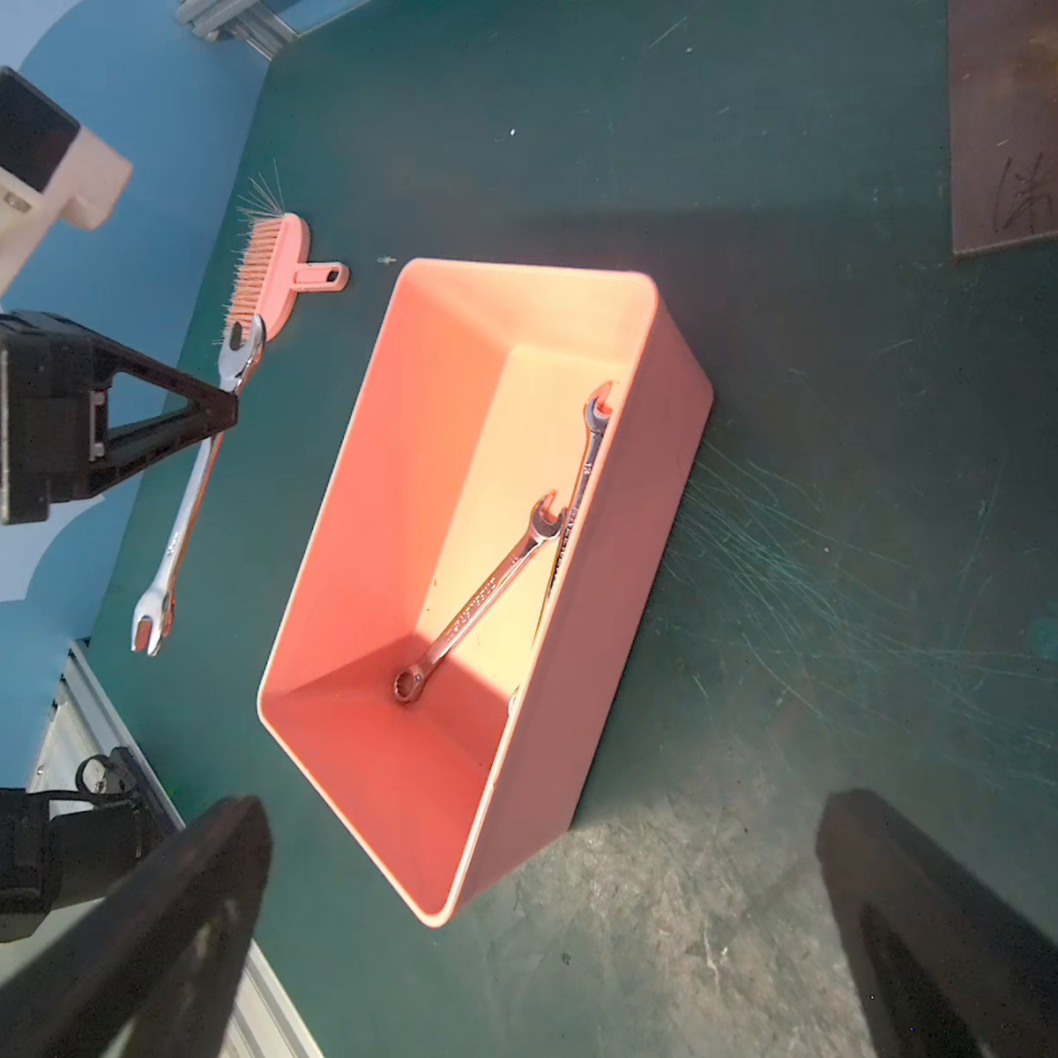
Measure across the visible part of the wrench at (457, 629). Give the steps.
Real span ≈ 14.2 cm
Endpoints: (400, 701), (551, 512)
Span in pixels = √((551 - 400)² + (701 - 512)²) = 242 px
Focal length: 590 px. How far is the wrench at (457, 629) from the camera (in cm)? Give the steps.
Distance from the camera = focal length × real span / span in pixels = 590 × 14.2 / 242 = 34.6 cm
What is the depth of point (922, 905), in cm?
7.6
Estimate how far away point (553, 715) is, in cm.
22.9
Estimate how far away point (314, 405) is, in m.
0.49
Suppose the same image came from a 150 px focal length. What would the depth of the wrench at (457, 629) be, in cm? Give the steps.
Distance from the camera = focal length × real span / span in pixels = 150 × 14.2 / 242 = 8.8 cm
